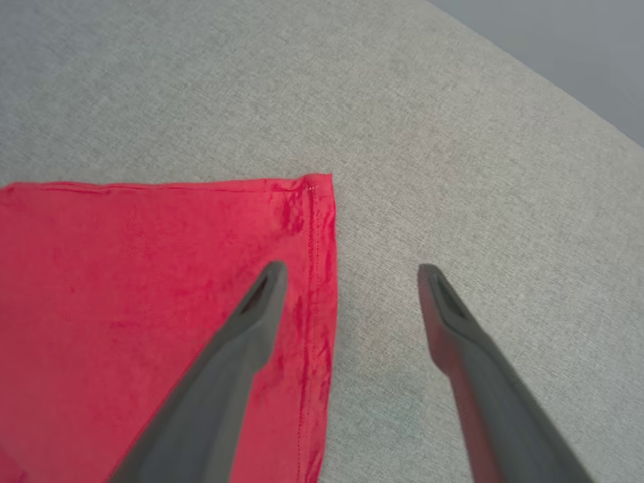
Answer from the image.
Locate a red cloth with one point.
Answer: (111, 268)
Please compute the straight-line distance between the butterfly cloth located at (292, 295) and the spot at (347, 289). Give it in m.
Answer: There isn't a butterfly cloth in this view.
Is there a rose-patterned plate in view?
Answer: No
